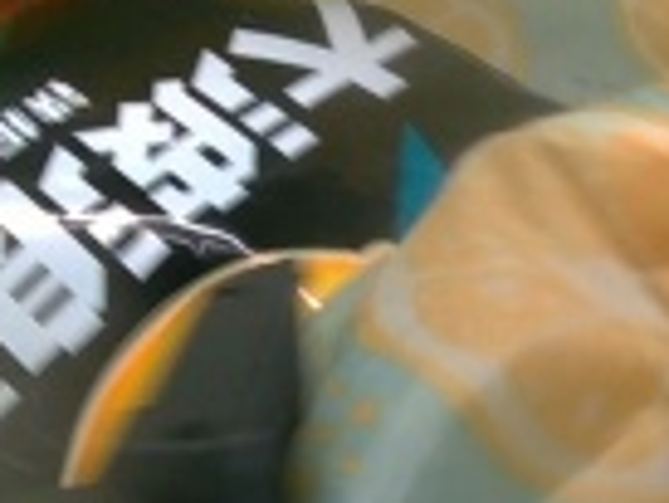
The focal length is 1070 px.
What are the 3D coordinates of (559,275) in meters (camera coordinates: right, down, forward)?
(0.019, 0.002, 0.089)

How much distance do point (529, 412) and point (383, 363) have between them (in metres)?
0.012

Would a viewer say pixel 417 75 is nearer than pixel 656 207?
No

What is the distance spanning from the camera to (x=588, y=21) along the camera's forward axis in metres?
0.161

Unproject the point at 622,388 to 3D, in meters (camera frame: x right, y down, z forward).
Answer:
(0.023, 0.011, 0.084)

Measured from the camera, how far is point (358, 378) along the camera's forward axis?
0.083m

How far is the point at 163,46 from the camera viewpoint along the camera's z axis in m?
0.145

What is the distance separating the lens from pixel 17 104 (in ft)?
0.462

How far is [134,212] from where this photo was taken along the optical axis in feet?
0.425

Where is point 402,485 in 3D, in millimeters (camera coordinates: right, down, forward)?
(5, 17, 76)

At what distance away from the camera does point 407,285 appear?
89mm

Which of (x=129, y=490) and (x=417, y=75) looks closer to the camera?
(x=129, y=490)

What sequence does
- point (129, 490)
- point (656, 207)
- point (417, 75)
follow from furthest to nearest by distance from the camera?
point (417, 75), point (656, 207), point (129, 490)

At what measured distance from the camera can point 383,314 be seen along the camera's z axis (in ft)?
0.286

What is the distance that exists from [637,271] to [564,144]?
0.047 feet

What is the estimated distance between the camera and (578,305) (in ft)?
0.282

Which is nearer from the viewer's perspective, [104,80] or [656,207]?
[656,207]

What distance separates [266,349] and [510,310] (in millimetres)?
20

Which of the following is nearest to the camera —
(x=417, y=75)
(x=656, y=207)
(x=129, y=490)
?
(x=129, y=490)

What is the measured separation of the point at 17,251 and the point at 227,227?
25 millimetres

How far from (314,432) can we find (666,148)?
4.6 cm

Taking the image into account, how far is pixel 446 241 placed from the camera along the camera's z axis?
0.093 m
